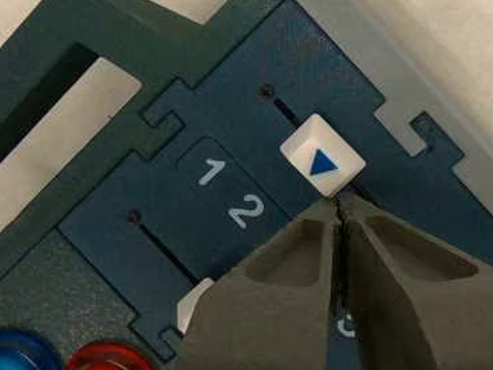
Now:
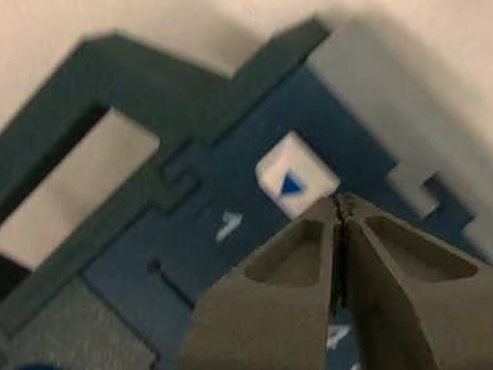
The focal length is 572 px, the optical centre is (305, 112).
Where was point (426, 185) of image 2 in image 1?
[416, 122]
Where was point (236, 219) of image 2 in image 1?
[219, 165]
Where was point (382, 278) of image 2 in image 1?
on the gripper
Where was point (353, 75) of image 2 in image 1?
[339, 9]
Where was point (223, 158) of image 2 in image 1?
[205, 99]
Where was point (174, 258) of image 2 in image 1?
[155, 207]
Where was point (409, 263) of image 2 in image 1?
on the gripper
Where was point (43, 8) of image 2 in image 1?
out of view
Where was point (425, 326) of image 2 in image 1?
on the gripper
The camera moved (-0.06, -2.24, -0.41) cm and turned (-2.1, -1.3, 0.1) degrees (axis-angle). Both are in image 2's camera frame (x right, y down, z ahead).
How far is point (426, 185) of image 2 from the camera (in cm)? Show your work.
In image 1: (416, 122)
Lens distortion: small
With the camera's turn undone = (416, 122) rotated by (2.1, 1.3, -0.1) degrees = (430, 101)
Shift in y = 101 - 185 = -84 px
Pixels from centre = 101 - 112 = -11 px
Depth = (focal length · move down - pixels from centre · move ahead) / shift = (572 · (-2.24) - (-11) · (-0.41)) / (-84) = (-1281.28 - 4.51) / (-84) = -1285.79 / (-84) = 15.3 cm
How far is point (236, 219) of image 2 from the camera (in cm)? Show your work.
In image 1: (219, 165)
Lens distortion: small
With the camera's turn undone = (219, 165) rotated by (2.1, 1.3, -0.1) degrees = (233, 144)
Shift in y = 144 - 219 = -75 px
Pixels from centre = 144 - 112 = 32 px
Depth = (focal length · move down - pixels from centre · move ahead) / shift = (572 · (-2.24) - 32 · (-0.41)) / (-75) = (-1281.28 - (-13.12)) / (-75) = -1268.16 / (-75) = 16.9 cm
